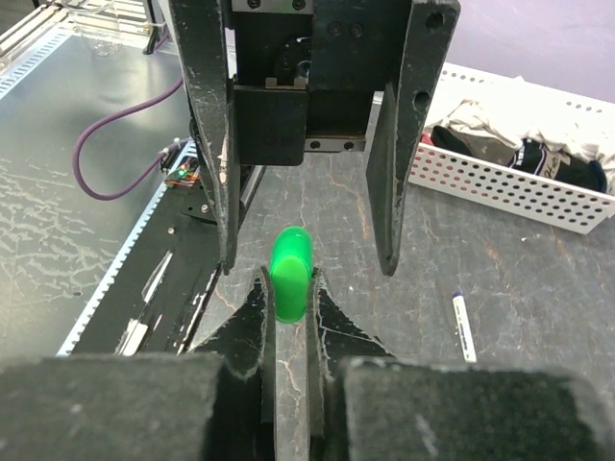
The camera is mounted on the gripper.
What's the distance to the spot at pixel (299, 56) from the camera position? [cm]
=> I'd estimate 20.5 cm.
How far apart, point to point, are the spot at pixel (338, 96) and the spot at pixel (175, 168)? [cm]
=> ~43.5 cm
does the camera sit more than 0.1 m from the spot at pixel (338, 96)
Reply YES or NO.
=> YES
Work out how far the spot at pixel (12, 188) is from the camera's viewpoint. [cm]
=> The camera is 56.9 cm from the spot at pixel (12, 188).
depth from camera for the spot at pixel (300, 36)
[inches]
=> It's roughly 7.9 in from the lens.
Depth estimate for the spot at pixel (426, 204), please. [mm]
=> The camera is 599 mm from the spot at pixel (426, 204).
